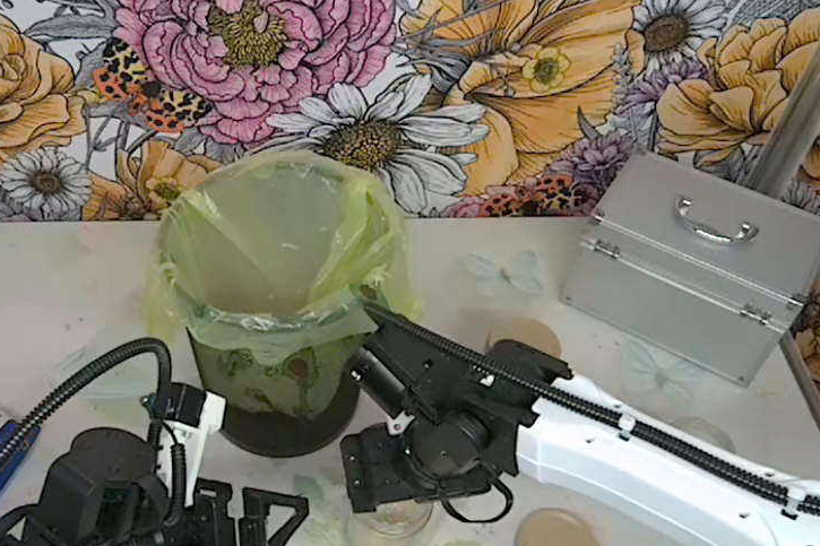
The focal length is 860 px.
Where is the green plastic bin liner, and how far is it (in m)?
(282, 258), 0.941 m
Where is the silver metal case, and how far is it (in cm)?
(709, 269), 98.4 cm
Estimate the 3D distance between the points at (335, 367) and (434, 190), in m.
0.45
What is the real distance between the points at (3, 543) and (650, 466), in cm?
42.3
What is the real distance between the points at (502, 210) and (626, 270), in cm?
26.6
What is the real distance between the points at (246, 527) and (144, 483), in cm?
10.9
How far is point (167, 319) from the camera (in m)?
0.82
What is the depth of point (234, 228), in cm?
92.5
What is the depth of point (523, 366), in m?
0.58
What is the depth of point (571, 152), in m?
1.18
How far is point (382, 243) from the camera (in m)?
0.85
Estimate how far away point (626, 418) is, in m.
0.54
